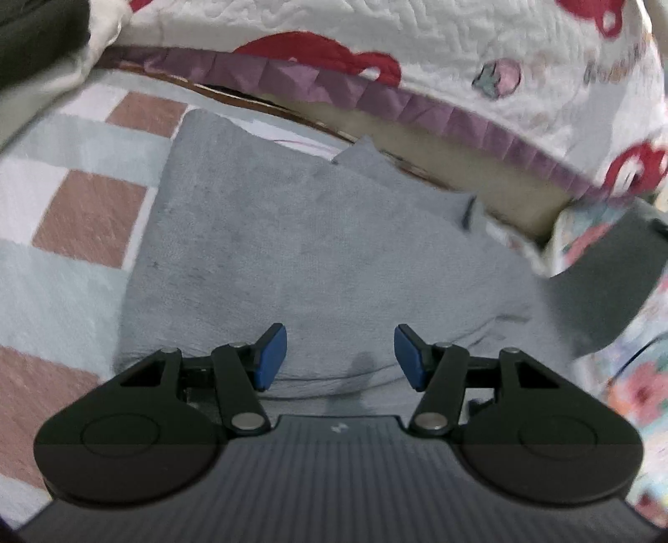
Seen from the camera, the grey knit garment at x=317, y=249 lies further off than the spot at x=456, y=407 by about 6 inches.
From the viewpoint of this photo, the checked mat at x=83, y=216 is 6 inches away.
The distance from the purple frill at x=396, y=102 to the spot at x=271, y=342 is 14 inches.
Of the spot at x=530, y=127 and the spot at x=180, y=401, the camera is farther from the spot at x=530, y=127.
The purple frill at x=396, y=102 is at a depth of 14 inches.
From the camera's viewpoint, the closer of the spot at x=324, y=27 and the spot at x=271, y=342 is the spot at x=271, y=342.
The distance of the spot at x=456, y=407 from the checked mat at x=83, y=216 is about 8 inches.
